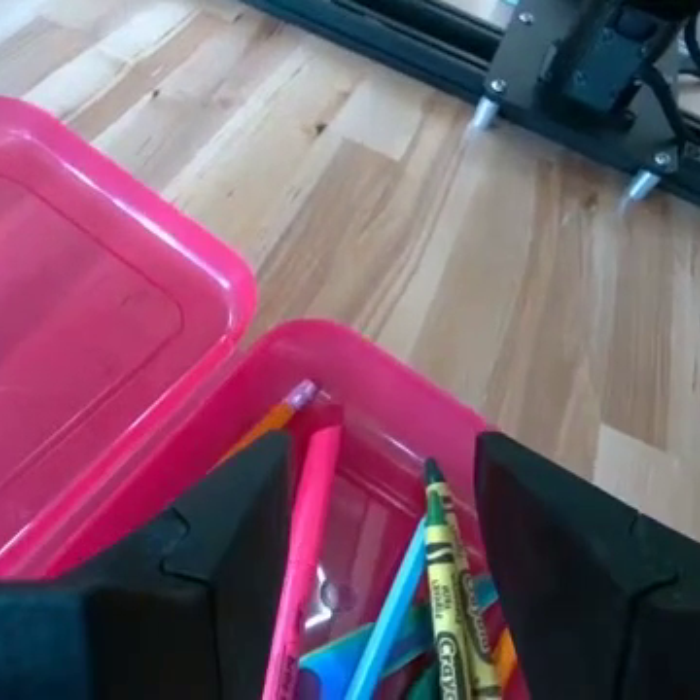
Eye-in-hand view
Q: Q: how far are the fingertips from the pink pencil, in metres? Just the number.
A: 0.117
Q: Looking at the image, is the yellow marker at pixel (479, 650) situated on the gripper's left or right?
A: right
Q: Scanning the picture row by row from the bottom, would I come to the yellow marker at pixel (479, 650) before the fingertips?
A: yes
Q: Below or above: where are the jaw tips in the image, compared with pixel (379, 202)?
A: below
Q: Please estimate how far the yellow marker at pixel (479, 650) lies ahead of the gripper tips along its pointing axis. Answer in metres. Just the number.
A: 0.053
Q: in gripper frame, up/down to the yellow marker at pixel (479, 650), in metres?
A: down by 0.095
